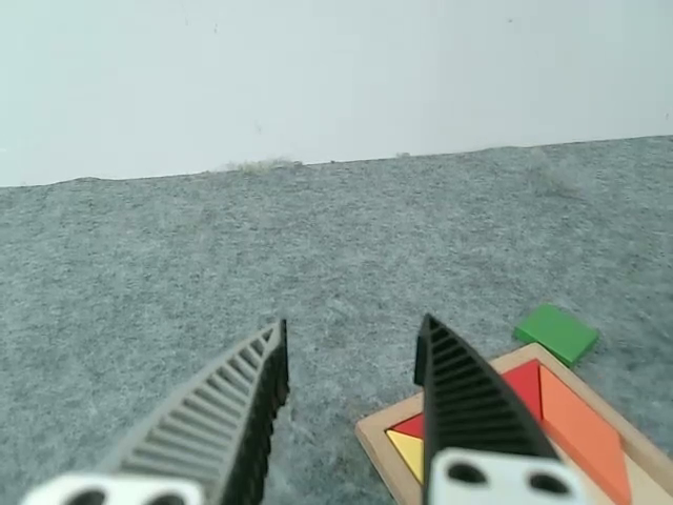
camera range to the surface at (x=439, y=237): 354mm
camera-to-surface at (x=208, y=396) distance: 95mm
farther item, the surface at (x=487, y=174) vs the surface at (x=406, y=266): The surface at (x=487, y=174)
